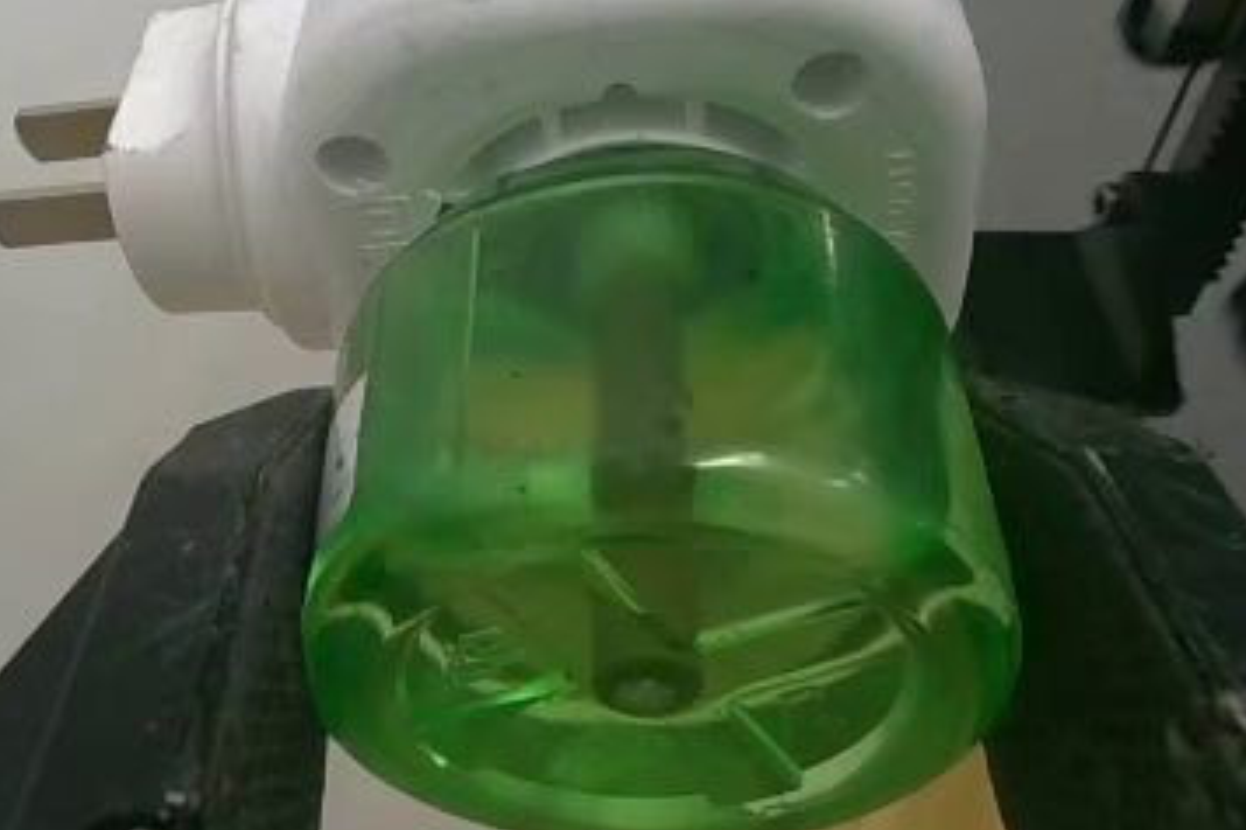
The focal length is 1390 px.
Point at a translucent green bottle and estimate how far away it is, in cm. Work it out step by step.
Pixel: (659, 586)
Edges: (327, 497), (988, 497)
Apparent span = 988 - 327 = 661 px
Actual span ~ 3.6 cm
Distance = focal length * actual span / apparent span = 1390 * 3.6 / 661 = 7.6 cm
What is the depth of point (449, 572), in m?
0.073
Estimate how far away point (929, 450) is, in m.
0.074
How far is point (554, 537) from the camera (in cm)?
7.1
